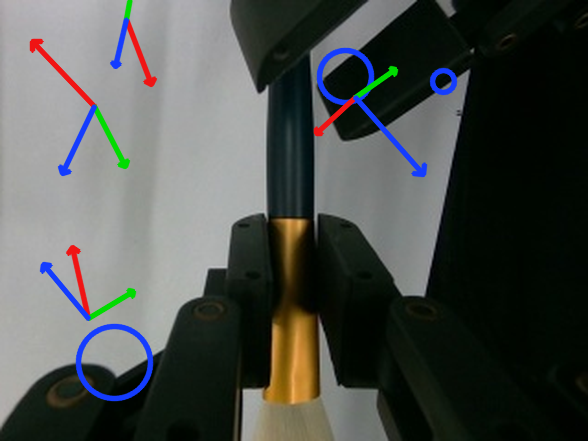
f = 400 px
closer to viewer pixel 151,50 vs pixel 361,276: pixel 361,276
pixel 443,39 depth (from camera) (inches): 4.3
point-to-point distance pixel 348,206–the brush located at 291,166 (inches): 5.3
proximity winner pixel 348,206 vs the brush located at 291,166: brush located at 291,166
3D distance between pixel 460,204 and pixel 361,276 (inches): 6.9
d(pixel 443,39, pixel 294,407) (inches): 4.0
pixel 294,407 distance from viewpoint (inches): 3.7
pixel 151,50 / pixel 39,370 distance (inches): 7.2
